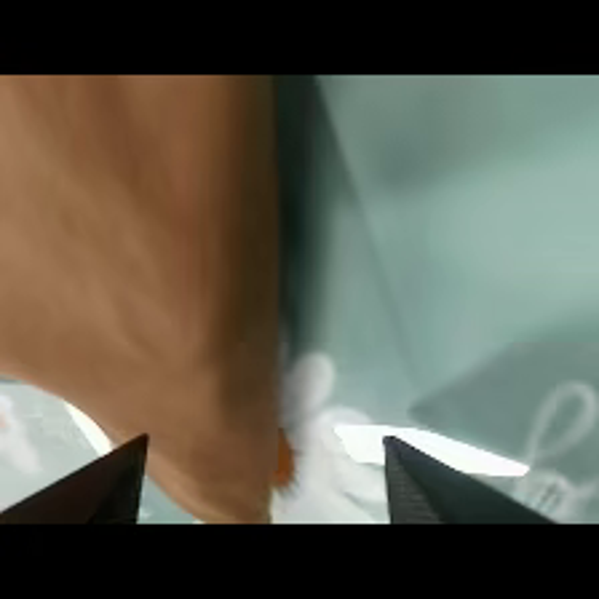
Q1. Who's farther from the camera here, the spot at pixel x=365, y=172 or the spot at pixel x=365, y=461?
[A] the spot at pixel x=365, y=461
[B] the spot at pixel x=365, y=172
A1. A

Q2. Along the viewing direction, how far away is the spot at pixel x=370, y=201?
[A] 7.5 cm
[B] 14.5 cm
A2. B

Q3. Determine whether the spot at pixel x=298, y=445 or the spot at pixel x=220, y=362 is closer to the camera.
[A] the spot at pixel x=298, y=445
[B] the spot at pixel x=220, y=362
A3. B

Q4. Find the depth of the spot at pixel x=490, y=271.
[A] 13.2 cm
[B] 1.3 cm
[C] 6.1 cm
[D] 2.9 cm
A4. A

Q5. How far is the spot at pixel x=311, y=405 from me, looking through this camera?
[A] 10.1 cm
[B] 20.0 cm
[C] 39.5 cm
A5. B

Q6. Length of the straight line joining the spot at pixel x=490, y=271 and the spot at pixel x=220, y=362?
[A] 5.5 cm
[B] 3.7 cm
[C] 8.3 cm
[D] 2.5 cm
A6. C

